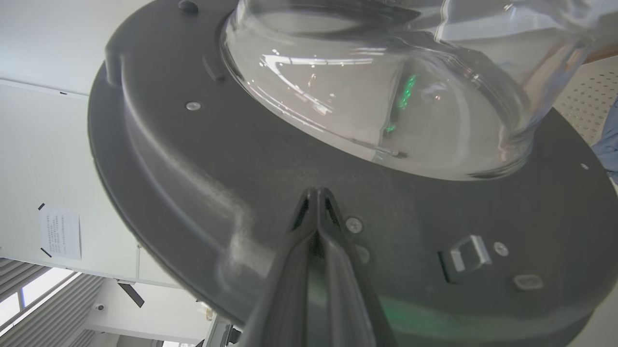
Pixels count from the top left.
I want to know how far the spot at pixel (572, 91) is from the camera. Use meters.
0.343

